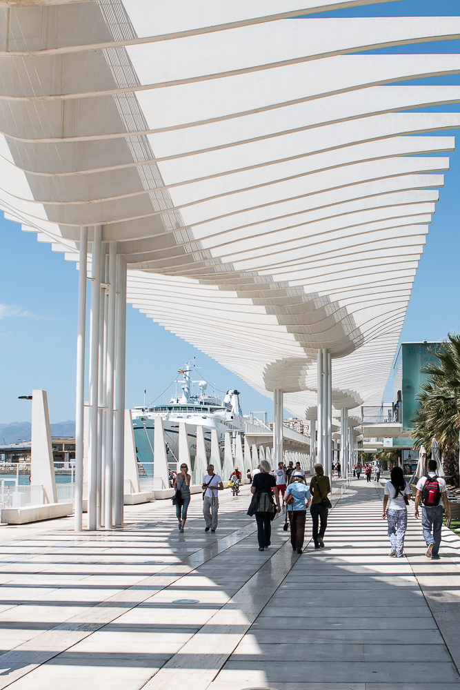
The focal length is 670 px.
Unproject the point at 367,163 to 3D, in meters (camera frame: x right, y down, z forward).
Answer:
(3.02, -3.96, 14.77)

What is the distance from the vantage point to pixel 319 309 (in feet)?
86.2

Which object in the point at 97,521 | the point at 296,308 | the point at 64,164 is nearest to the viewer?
the point at 64,164

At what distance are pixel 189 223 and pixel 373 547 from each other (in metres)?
8.21

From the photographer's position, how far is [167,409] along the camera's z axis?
5972 cm

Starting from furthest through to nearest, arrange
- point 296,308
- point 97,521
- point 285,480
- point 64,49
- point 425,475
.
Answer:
point 296,308, point 285,480, point 97,521, point 425,475, point 64,49

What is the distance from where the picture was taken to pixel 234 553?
10922 millimetres

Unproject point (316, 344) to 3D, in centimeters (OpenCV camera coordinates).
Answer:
(410, -2, 3184)

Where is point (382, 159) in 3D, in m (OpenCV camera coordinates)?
(3.16, -3.85, 13.96)

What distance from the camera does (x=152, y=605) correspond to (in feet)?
22.8

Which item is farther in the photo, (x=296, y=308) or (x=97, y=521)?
(x=296, y=308)

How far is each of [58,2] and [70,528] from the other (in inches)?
416

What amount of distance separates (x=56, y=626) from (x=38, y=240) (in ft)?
49.2

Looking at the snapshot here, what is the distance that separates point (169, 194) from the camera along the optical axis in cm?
1465

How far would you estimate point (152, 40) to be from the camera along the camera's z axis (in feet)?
27.3

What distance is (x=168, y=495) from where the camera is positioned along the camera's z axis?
25.4 meters

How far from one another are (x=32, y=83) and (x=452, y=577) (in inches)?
358

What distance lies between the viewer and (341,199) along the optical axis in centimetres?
1570

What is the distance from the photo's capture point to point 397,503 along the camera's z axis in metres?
10.5

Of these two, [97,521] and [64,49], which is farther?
[97,521]

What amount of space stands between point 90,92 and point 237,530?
948 cm

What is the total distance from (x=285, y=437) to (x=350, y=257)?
149ft
